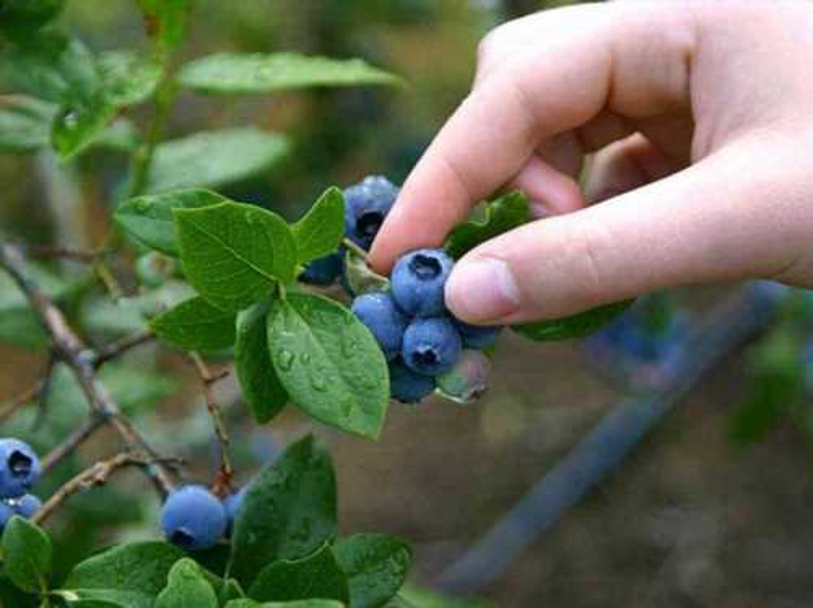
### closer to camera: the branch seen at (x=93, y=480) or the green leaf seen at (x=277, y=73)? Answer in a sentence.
The branch sits closer.

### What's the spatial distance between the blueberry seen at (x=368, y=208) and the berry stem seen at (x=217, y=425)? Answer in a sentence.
The distance is about 2.2 in.

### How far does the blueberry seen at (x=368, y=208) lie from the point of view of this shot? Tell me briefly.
Looks like 16.3 in.

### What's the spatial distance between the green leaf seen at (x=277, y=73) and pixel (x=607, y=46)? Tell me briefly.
Around 3.2 in.

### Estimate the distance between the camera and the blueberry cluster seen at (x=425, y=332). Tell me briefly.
Around 14.6 in.

